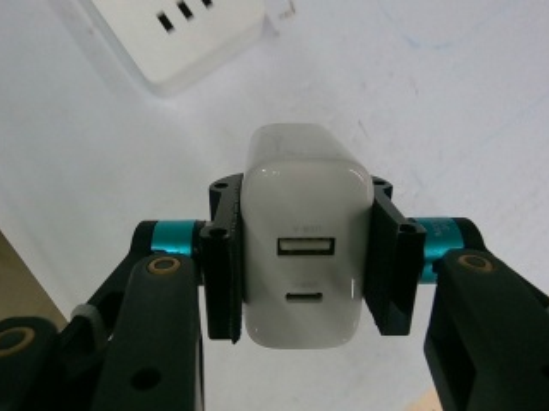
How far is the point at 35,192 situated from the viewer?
23.4cm

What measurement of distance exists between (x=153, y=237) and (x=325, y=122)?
19.5cm

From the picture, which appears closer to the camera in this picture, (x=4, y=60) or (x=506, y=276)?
(x=506, y=276)

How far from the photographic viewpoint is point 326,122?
10.27 inches

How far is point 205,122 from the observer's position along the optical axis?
0.25 m

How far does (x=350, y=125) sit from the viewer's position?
0.862 ft

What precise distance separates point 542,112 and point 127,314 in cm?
32.6

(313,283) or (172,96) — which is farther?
(172,96)

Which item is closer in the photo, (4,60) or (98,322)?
(98,322)

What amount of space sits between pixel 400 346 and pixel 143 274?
0.788 feet

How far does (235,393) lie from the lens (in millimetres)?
248

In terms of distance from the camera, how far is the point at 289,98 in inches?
10.16

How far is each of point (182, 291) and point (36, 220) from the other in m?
0.22

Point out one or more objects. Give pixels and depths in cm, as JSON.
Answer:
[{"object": "strip", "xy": [177, 33], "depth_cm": 21.9}, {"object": "white USB charger", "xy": [307, 235], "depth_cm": 9.2}]

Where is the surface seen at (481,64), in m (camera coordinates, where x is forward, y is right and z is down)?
(0.276, 0.151, -0.103)

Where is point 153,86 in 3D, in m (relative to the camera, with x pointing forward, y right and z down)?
(0.224, -0.074, -0.073)

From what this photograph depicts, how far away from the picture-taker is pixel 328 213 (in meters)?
0.09

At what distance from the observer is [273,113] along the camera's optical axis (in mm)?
257
